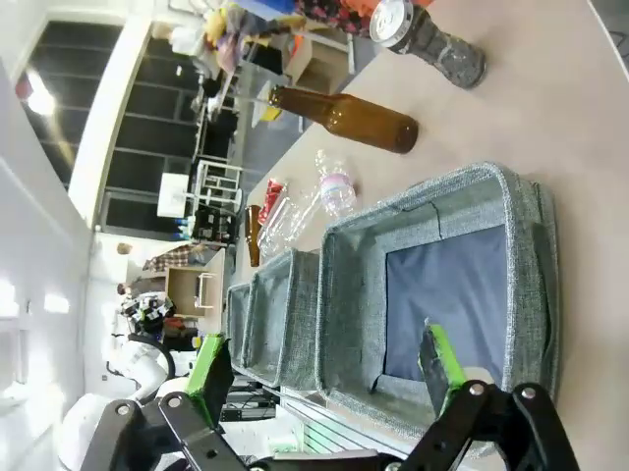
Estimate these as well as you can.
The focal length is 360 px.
Is the spot at pixel column 72, row 16 less than 2.1 meters out from the lens?
No.

Determine whether the spot at pixel column 358, row 225 or the spot at pixel column 361, row 399 is closer to the camera.
spot at pixel column 361, row 399

Compare the depth of the spot at pixel column 22, row 216 and the spot at pixel column 507, row 401; which is closer to the camera?
spot at pixel column 507, row 401

What is the depth value of the spot at pixel column 504, row 240 in meters? Just the number.
0.299

Check whether the distance from the camera to the spot at pixel column 520, row 22 exceeds 0.6 meters.
No.

Measure the spot at pixel column 507, row 401 to the spot at pixel column 361, row 399, straight line. Give it in meters. Just the number.
0.305

